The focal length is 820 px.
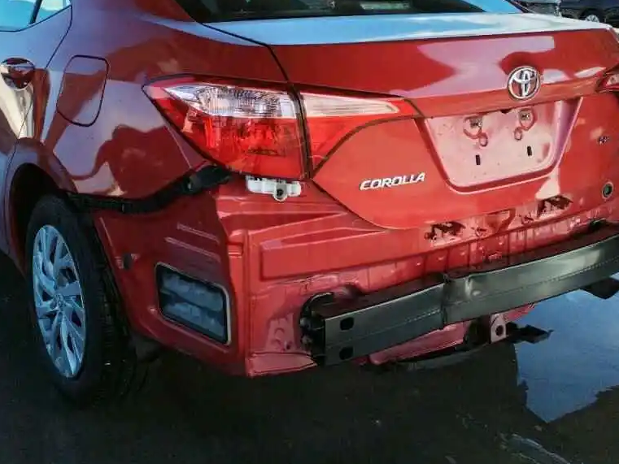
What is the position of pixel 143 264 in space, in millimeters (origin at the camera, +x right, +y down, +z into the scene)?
(-494, 96, 2439)

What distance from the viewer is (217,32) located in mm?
2270

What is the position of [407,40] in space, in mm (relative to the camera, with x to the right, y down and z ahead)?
(276, -539, 2290)

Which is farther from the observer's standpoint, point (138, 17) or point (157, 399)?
point (157, 399)

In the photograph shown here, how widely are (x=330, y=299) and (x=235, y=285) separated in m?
0.27

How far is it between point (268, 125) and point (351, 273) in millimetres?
490

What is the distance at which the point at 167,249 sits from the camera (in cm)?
233

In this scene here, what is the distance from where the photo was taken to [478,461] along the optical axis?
2.76 meters

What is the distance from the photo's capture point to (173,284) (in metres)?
2.36

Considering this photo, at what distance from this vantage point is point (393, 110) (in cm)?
221

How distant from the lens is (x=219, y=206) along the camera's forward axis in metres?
2.14

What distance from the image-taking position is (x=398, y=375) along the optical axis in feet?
10.9

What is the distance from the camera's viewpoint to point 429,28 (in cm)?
249

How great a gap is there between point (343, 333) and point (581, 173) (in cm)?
109

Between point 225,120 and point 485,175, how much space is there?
833 mm

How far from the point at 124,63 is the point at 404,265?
1.01 m

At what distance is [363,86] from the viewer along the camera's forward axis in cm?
217

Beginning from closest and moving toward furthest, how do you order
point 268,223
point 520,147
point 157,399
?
point 268,223
point 520,147
point 157,399

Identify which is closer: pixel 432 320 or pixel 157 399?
pixel 432 320

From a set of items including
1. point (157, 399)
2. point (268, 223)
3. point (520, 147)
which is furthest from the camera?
point (157, 399)

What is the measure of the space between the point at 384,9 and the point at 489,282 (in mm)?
1052

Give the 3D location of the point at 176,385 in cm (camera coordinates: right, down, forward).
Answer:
(-51, 59, 319)

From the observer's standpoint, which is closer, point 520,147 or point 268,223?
point 268,223
